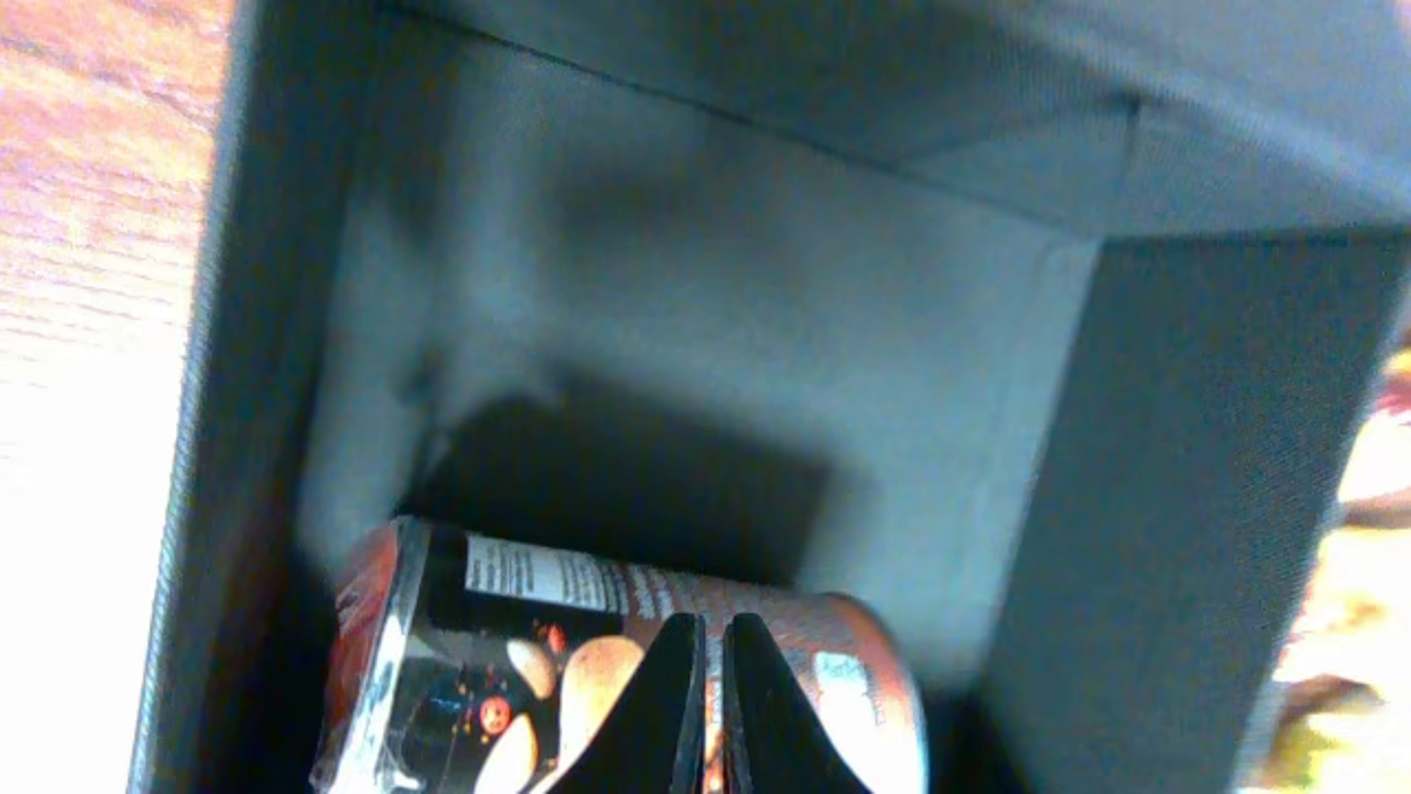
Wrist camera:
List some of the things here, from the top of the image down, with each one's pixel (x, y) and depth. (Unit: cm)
black box: [1046, 340], 20.4 cm
black cylindrical can: [464, 660], 10.8 cm

